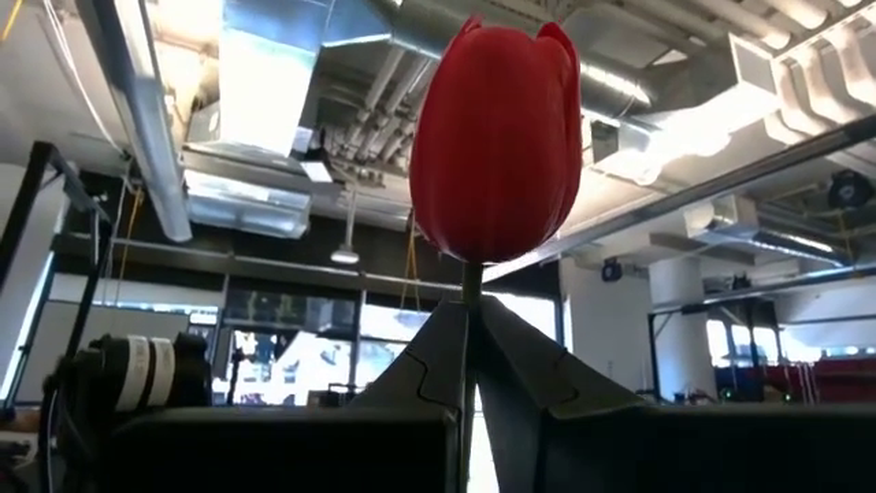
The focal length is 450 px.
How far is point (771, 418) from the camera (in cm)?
3.5
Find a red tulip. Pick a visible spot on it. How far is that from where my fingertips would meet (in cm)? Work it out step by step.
Where the fingertips would meet: pixel (479, 317), depth ≈ 10.9 cm
Red tulip: pixel (497, 143), depth ≈ 9.1 cm
Forward = object depth - fingertip depth = 9.1 - 10.9 = -1.8 cm
Right of the fingertips ≈ 0.2 cm
Down from the fingertips ≈ -3.9 cm
Straight-line distance = √(forward² + right² + down²) = √((-1.8)² + 0.2² + (-3.9)²) = 4.3 cm
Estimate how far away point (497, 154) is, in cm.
9.1
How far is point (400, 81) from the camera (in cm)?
267.1
